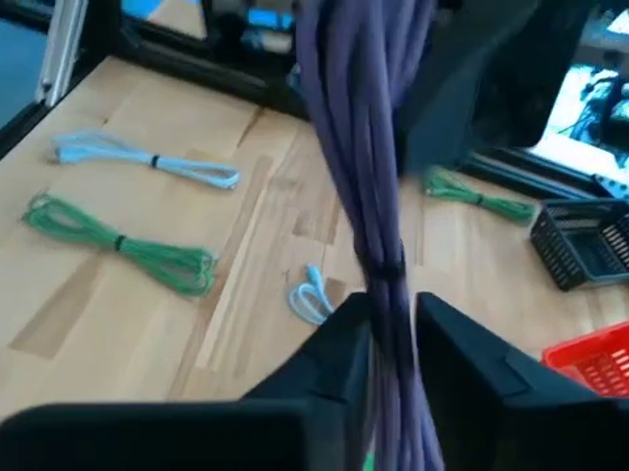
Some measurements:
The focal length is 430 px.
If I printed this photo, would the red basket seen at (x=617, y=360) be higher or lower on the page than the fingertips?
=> Lower.
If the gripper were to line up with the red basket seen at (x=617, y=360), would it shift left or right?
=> Right.
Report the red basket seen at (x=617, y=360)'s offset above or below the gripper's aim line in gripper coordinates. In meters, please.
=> Down 0.224 meters.
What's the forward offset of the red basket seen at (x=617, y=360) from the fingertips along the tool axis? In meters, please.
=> Roughly 0.276 meters.
